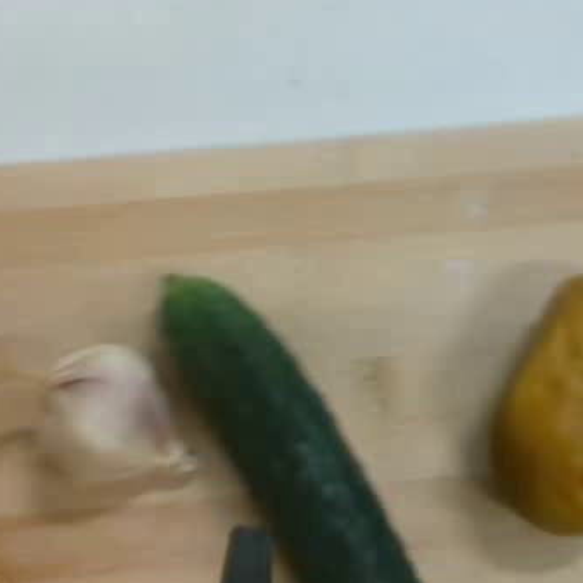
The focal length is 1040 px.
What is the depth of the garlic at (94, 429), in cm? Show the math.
Actual size ≈ 5.0 cm
Opposite edges: (42, 454), (164, 397)
Size in the image = √((164 − 42)² + (454 − 397)²) = 135 px
Distance from the camera = focal length × actual size ÷ size in the image = 1040 × 5.0 ÷ 135 = 38.5 cm
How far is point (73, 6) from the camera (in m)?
0.452
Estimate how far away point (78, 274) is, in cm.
42.3
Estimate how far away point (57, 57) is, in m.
0.447
